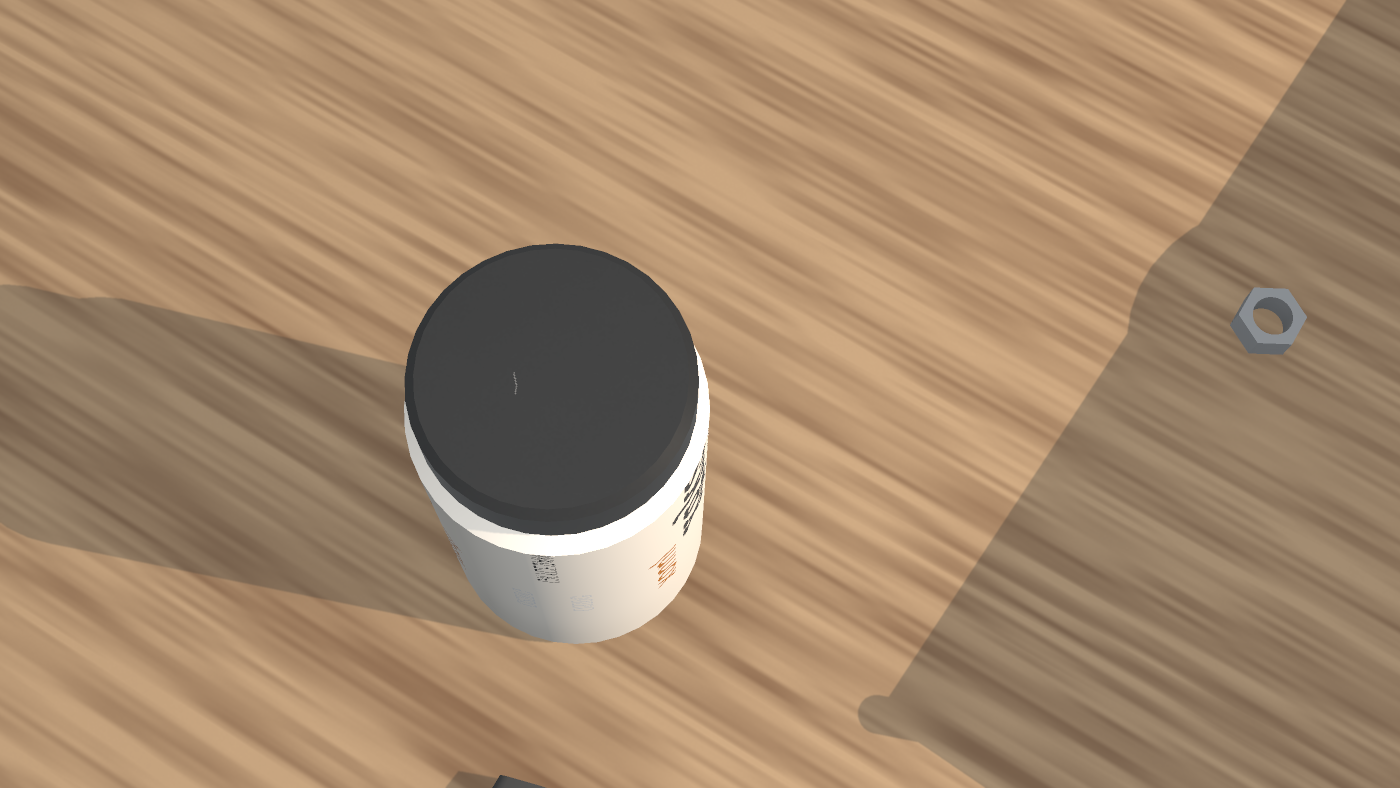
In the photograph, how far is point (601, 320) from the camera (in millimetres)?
367

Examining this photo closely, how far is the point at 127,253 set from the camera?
1.643 feet

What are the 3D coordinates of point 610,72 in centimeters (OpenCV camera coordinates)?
(-2.6, -9.2, 52.1)

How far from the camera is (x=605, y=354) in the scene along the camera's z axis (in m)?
0.365

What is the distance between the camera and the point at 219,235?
503 mm

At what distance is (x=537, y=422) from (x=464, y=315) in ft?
0.090

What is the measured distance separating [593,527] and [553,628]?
0.087m

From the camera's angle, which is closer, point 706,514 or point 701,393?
point 701,393

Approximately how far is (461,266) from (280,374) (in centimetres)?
5.7

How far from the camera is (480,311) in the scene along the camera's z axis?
1.206 feet

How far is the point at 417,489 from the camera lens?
0.481m

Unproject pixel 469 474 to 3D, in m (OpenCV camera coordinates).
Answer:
(-0.045, 0.016, 0.357)

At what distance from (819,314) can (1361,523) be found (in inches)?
6.05

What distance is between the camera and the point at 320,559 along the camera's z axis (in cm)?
47.4

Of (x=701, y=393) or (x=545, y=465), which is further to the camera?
(x=701, y=393)

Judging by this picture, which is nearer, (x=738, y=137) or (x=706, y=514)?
(x=706, y=514)

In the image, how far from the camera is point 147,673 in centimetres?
46.4
